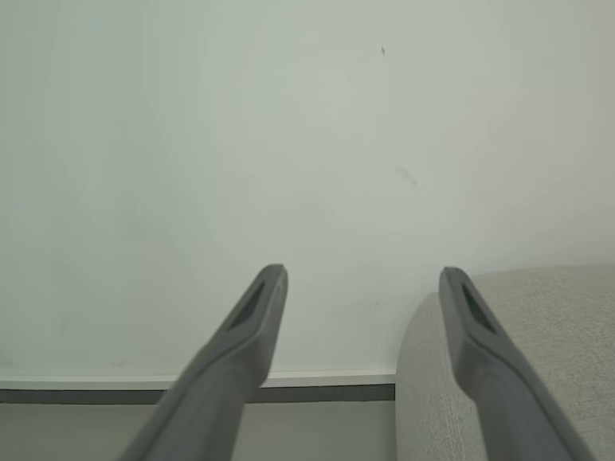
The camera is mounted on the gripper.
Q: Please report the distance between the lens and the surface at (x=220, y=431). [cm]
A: Maybe 7.1 centimetres.
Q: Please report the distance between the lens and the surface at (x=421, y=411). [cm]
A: Maybe 32.9 centimetres.
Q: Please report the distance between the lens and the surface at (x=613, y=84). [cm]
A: Maybe 45.3 centimetres.
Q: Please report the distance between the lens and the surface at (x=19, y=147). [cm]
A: Maybe 64.4 centimetres.
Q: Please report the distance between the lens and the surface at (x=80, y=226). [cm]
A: Maybe 67.8 centimetres.
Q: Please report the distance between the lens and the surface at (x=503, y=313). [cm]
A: Maybe 35.4 centimetres.
